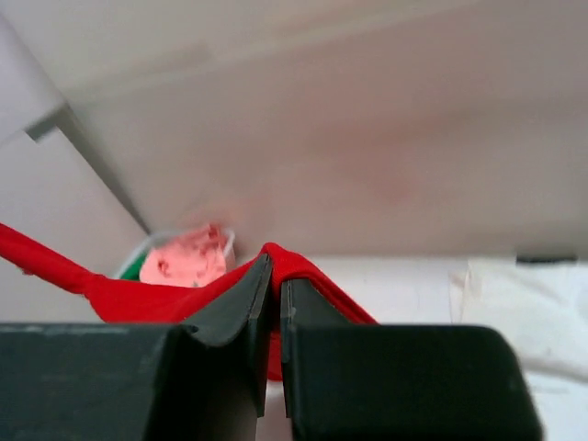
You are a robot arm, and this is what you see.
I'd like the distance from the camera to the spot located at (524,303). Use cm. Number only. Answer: 70.3
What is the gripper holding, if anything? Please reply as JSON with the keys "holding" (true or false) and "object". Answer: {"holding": true, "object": "red cloth-like material"}
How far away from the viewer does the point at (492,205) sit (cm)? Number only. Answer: 73.3
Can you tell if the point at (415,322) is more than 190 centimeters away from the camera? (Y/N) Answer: N
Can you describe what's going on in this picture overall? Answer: Two dark gripper jaws at the bottom of the view are pinched around a bright red strip of soft material that stretches off to the left. Behind them is a blurry, pale surface with a whitish cloth-like item on the right and a container with a crumpled pinkish-red bundle on the left. Plain, light-coloured panels fill the background.
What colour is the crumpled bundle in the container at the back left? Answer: It is a pinkish red.
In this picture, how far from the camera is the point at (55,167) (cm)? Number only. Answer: 92.6
